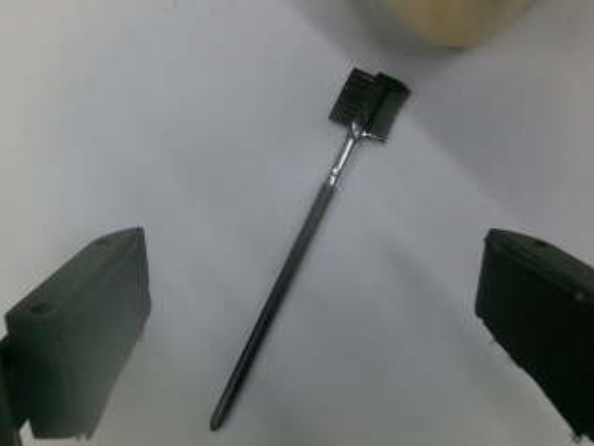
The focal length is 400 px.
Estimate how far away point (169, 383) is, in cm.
17.9
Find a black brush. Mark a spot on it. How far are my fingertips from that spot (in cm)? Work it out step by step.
Where the fingertips would meet: pixel (307, 245), depth ≈ 11.2 cm
Black brush: pixel (374, 95), depth ≈ 16.0 cm
Ahead = object depth − fingertip depth = 16.0 − 11.2 = 4.8 cm
Right of the fingertips ≈ 3.0 cm
Down from the fingertips ≈ -5.7 cm
Distance = √(ahead² + right² + down²) = √(4.8² + 3.0² + (-5.7)²) = 8.0 cm
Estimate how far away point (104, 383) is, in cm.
7.5
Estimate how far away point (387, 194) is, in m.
0.16
